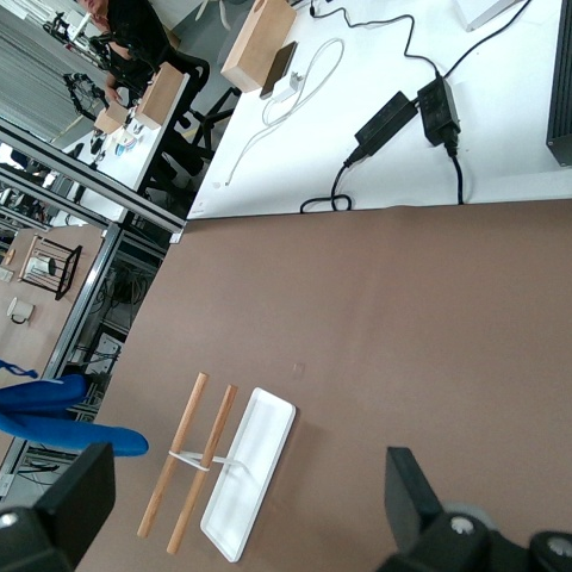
How much more must the gripper move forward for its fingers to be level with the towel seen at x=13, y=399? A rough figure will do.
approx. 308 mm
For the towel seen at x=13, y=399, what's the left/right correction for the gripper? A rough figure will do.
left: 269 mm
